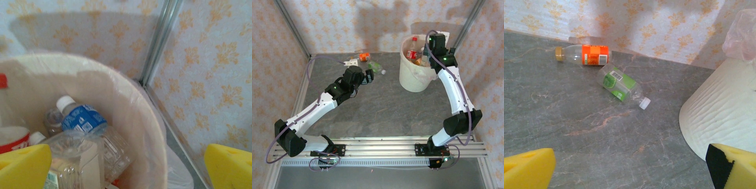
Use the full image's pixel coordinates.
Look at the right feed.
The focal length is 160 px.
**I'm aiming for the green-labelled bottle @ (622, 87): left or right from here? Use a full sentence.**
To bring the tool in line with the green-labelled bottle @ (622, 87), nudge it left.

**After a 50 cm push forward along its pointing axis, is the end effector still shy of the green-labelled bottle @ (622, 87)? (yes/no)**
no

